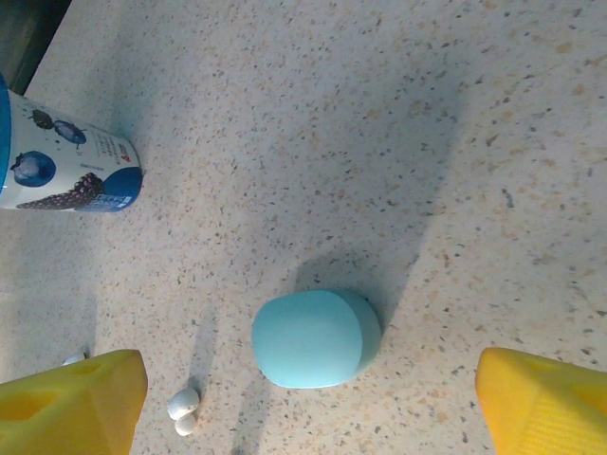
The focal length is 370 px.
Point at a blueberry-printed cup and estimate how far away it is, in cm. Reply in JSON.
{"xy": [62, 161], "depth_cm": 23.8}
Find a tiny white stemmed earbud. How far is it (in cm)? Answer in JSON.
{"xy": [183, 406], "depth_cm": 21.9}
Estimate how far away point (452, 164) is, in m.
0.153
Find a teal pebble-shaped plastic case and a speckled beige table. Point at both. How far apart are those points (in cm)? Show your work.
Teal pebble-shaped plastic case: at (316, 338), depth ≈ 15.3 cm
Speckled beige table: at (398, 142), depth ≈ 16.8 cm
Gap in the image plane ≈ 9.3 cm
Depth gap = 16.8 − 15.3 = 1.5 cm
Straight-line distance = √(gap in the image plane² + depth gap²) = √(9.3² + 1.5²) = 9.4 cm
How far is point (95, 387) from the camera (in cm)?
7.3
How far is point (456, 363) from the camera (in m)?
0.144
